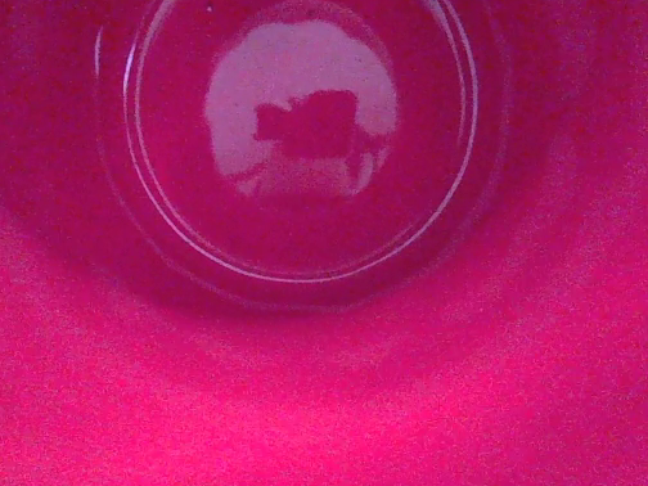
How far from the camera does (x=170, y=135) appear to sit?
11.8 centimetres

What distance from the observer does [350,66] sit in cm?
11.6

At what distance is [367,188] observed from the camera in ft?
0.382

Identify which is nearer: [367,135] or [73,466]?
[73,466]

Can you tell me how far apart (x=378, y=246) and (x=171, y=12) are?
72 millimetres

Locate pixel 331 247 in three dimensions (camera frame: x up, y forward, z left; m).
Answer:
(-0.001, 0.117, -0.002)

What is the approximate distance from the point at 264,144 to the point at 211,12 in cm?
3.2

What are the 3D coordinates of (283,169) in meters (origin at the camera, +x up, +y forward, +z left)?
(0.017, 0.117, 0.009)

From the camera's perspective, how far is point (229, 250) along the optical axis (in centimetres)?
11.8

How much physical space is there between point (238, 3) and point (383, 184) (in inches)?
2.07

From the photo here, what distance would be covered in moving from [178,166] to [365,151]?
0.144 ft

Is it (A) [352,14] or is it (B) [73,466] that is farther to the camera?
(A) [352,14]

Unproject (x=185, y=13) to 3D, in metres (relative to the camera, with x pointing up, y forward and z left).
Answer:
(0.052, 0.116, 0.032)

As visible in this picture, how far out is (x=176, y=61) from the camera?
117 millimetres

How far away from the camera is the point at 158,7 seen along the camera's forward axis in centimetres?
11.6

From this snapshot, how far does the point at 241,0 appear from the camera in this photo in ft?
0.379

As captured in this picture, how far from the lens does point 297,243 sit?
0.385ft

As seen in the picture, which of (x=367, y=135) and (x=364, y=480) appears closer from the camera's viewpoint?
(x=364, y=480)

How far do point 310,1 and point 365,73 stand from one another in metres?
0.020

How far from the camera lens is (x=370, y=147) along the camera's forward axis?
116 millimetres

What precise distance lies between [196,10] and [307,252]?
0.200ft
